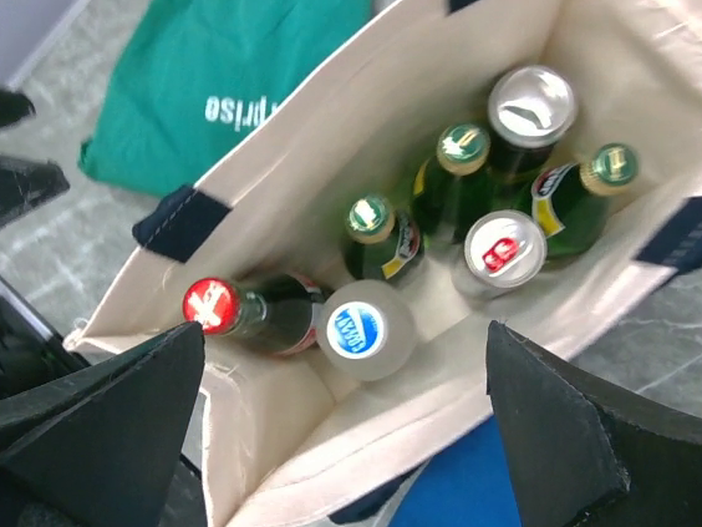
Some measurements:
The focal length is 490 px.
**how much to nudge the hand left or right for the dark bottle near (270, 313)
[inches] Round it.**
2 inches to the left

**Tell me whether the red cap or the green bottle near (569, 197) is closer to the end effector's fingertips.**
the red cap

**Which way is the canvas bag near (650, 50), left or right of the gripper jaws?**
right

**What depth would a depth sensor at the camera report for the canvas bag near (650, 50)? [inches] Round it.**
10 inches

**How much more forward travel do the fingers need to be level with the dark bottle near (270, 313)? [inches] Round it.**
3 inches

